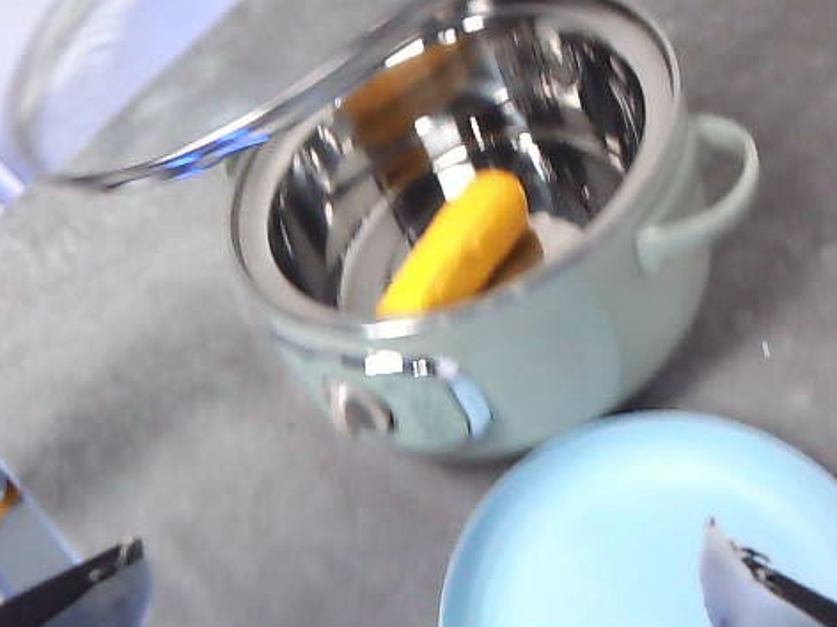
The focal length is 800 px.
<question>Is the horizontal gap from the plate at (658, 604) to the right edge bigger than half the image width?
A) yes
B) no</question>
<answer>B</answer>
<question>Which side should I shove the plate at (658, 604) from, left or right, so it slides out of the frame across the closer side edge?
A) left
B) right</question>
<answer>A</answer>
